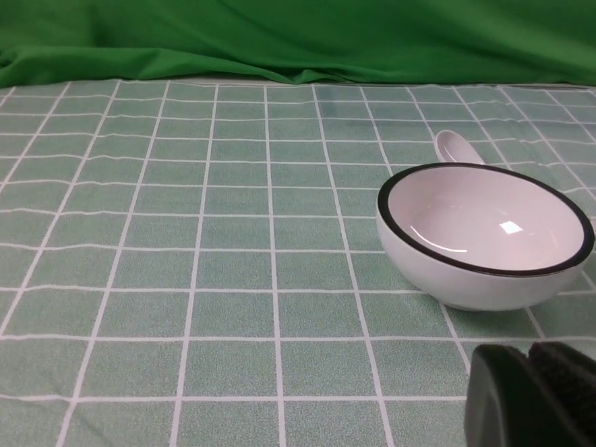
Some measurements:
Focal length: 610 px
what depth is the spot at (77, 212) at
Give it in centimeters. 40.7 centimetres
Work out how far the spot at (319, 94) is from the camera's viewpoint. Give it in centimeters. 60.0 centimetres
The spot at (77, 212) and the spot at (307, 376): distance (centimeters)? 20.5 centimetres
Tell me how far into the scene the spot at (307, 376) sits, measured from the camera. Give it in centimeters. 29.9 centimetres
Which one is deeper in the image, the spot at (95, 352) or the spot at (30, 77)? the spot at (30, 77)
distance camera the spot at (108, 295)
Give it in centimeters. 34.0 centimetres
